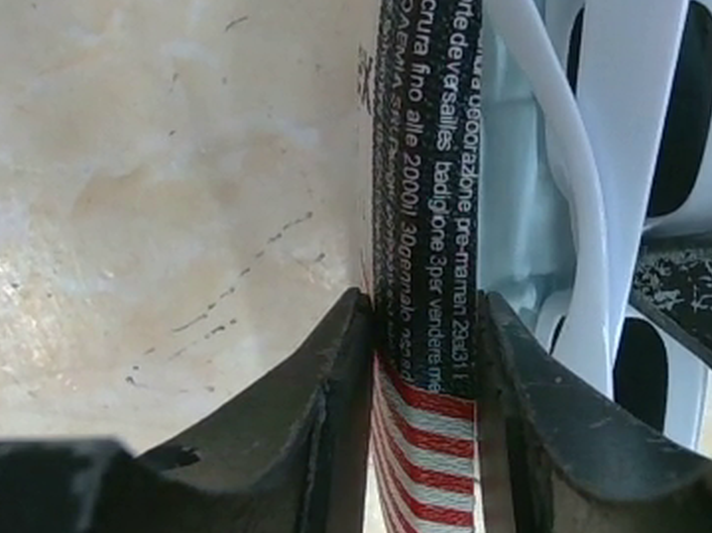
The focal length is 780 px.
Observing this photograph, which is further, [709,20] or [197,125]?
[197,125]

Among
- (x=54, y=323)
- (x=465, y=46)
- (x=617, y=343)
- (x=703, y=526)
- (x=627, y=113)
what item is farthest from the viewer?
(x=54, y=323)

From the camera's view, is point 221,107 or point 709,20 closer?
point 709,20

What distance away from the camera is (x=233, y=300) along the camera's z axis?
0.21 m

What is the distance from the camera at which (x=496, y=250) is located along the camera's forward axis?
0.18m

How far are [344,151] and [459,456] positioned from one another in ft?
0.28

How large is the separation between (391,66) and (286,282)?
0.309 ft

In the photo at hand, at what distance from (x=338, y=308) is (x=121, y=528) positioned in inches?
4.01

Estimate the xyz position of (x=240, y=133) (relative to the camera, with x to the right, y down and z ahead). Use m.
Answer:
(-0.028, -0.033, 0.194)

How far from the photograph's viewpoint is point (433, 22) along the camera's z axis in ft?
0.39

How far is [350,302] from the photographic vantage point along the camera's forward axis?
0.14 m

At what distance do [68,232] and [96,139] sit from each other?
25 mm

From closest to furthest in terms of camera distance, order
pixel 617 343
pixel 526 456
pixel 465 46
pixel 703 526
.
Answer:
pixel 703 526 → pixel 526 456 → pixel 465 46 → pixel 617 343

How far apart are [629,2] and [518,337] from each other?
0.07 meters

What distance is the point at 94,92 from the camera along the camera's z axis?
0.616 ft

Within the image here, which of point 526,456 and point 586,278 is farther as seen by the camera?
point 586,278

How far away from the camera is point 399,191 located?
0.13m

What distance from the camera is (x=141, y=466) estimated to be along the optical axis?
0.04m

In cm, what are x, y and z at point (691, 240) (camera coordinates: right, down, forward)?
(7.1, -0.5, 15.8)

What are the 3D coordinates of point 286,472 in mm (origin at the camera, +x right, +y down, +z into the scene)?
(-6, 18, 71)

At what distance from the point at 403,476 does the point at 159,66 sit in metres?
0.11

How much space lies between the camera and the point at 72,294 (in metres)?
0.21

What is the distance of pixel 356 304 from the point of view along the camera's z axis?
0.459 feet
